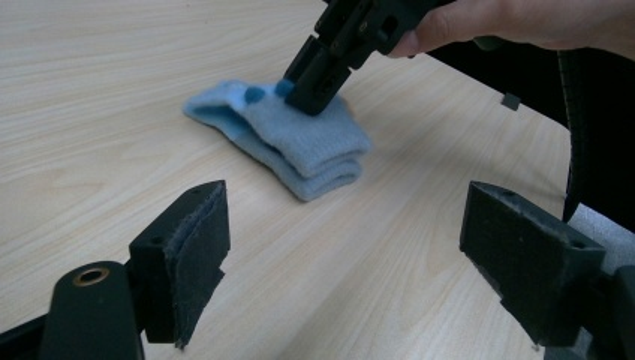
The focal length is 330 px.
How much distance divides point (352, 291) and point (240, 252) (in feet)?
0.204

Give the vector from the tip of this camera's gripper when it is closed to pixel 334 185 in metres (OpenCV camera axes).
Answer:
(0.002, -0.004, 0.106)

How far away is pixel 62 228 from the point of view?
0.154 meters

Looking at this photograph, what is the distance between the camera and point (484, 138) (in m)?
0.334

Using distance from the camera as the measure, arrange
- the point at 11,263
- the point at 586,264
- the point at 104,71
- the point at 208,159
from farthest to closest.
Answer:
the point at 104,71 → the point at 208,159 → the point at 11,263 → the point at 586,264

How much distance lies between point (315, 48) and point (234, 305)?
0.156 m

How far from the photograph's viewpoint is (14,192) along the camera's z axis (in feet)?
0.527

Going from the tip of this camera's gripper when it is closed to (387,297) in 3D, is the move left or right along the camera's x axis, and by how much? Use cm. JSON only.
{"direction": "right", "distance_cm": 2.7}

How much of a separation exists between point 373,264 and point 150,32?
0.978ft

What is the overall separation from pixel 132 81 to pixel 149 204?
0.126 m

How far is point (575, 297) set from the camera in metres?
0.066

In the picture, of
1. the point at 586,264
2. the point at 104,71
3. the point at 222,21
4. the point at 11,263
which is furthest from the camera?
the point at 222,21

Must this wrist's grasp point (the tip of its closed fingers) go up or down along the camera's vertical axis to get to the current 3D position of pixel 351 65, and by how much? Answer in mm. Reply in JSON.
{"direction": "up", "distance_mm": 73}

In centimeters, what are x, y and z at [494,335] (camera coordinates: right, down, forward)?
(9.5, 8.3, 17.3)

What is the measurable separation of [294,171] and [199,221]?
0.405 feet

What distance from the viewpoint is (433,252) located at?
8.02 inches

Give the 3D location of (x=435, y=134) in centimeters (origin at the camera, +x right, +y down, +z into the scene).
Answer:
(11.3, -4.5, 31.4)

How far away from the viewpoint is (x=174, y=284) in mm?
65

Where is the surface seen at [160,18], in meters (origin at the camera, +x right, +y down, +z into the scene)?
(-0.163, -0.168, 0.336)

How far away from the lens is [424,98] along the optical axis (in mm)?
367

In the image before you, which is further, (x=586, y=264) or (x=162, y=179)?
(x=162, y=179)

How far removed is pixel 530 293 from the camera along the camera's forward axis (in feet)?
0.239

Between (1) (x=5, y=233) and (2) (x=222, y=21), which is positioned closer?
(1) (x=5, y=233)

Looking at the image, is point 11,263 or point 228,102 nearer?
point 11,263

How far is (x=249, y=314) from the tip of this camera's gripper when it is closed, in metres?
0.076

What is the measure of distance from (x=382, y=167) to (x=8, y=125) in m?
0.242

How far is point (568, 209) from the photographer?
0.288 m
